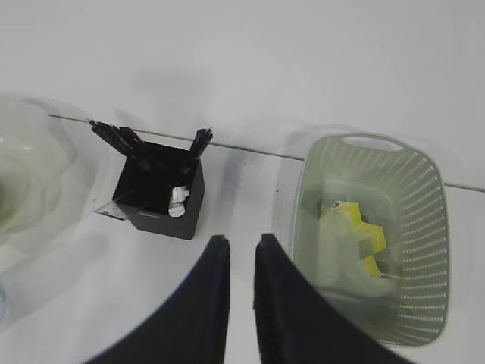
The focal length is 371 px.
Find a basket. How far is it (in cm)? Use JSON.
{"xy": [424, 251], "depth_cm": 41.5}
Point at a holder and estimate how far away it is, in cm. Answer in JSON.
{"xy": [155, 200], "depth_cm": 39.0}
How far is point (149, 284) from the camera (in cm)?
44.3
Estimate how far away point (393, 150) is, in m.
0.43
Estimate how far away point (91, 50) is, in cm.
57.6
